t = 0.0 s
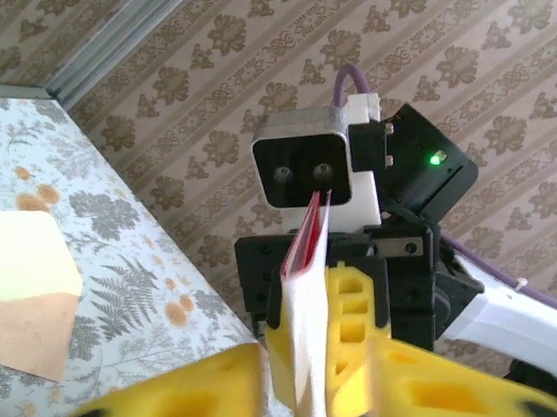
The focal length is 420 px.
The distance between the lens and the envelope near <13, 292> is 43.8cm.
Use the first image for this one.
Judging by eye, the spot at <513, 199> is 70.2cm from the camera.
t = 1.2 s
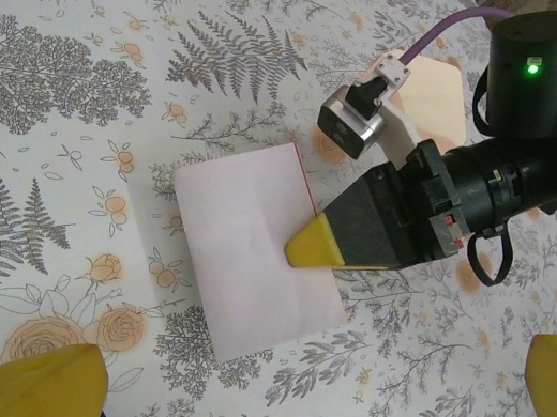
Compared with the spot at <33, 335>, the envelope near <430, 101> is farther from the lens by 29.0cm.
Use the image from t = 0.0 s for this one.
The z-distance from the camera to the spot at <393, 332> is 21.6cm.
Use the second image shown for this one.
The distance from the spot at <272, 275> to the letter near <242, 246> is 2.6cm.
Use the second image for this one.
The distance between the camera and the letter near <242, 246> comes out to 26.7cm.
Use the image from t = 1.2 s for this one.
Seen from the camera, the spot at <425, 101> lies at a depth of 53.2cm.
